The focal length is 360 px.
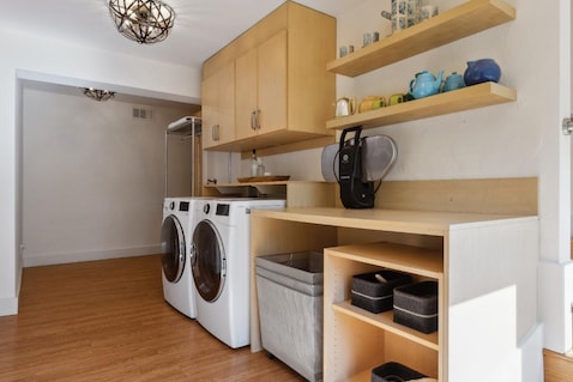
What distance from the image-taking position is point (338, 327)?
64.1 inches

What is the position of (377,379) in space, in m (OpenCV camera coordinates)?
(0.37, 0.77, 1.45)

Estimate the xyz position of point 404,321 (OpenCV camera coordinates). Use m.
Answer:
(0.44, 0.49, 1.33)

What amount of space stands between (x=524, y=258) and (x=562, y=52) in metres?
0.87

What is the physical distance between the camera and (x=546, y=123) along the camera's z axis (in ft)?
4.96

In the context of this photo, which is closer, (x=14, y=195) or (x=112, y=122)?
(x=14, y=195)

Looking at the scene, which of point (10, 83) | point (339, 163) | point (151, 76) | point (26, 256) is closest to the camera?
point (339, 163)

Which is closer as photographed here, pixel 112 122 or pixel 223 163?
pixel 223 163

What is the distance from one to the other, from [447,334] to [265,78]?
207cm

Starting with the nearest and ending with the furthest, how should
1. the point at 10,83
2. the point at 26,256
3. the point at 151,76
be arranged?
the point at 10,83 < the point at 151,76 < the point at 26,256

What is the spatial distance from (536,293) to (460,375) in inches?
24.2

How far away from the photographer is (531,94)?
61.5 inches

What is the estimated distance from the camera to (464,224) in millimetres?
1149

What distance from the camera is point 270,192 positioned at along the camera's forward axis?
2.98 metres

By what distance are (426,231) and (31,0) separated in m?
2.81

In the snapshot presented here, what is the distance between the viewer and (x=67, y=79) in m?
3.03

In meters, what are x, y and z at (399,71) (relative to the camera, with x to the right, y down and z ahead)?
(0.67, -0.70, 2.11)

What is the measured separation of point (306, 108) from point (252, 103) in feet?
1.67

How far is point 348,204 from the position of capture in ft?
6.76

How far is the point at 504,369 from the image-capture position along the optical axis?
1.28 m

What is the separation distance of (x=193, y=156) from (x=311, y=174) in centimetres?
166

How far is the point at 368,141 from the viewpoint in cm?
216

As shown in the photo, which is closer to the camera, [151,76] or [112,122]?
[151,76]
